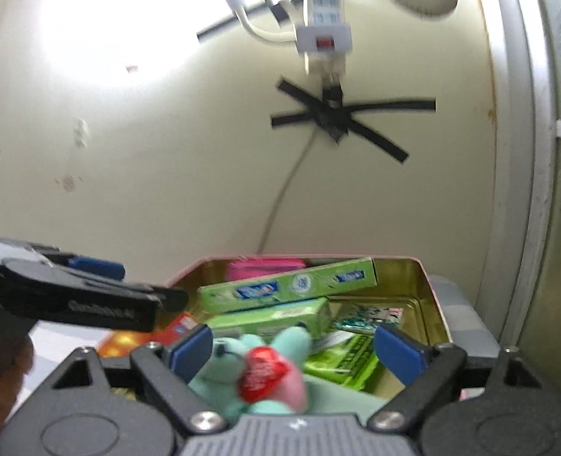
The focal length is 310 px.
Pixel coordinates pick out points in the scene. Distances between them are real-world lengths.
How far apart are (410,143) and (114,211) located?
0.488 m

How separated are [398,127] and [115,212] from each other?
472 millimetres

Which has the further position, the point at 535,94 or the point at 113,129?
the point at 113,129

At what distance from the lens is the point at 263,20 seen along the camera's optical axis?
1.140 ft

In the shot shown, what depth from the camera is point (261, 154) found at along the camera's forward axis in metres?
0.412

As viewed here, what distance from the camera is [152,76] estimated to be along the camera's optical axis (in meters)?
0.412

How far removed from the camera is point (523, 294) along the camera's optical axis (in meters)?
0.353

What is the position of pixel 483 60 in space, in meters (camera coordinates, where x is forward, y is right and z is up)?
(0.306, 0.268, 0.238)

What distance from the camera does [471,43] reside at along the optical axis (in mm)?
295

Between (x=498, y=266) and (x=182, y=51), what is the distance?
0.571 meters

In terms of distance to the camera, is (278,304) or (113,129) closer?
(278,304)

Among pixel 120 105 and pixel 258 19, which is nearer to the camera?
pixel 258 19

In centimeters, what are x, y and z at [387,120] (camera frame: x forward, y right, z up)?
(36.7, 13.6, 14.2)

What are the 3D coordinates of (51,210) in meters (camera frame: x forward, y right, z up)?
(0.506, -0.473, 0.048)

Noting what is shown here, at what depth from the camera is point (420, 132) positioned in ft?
1.189

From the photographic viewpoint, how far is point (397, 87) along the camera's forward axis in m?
0.336

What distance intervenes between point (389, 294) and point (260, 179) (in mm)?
229

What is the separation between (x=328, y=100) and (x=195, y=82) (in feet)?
0.628

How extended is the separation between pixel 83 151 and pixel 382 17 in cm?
52.9

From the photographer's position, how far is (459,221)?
0.390 metres

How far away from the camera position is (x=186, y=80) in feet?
1.319
